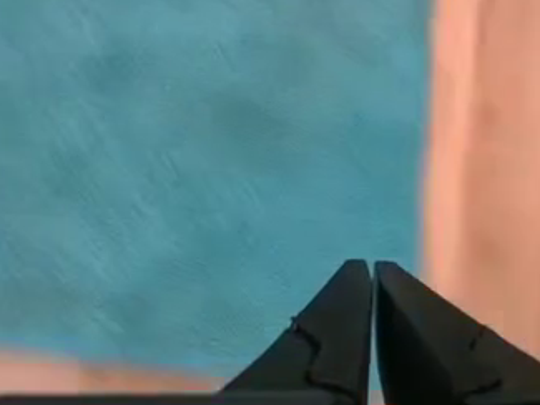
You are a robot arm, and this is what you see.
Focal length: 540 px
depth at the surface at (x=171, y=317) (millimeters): 198
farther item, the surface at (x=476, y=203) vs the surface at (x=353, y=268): surface at (x=476, y=203)
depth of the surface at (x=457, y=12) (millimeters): 258
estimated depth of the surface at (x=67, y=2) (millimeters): 225
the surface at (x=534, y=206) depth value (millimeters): 234
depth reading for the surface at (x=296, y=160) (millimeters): 222
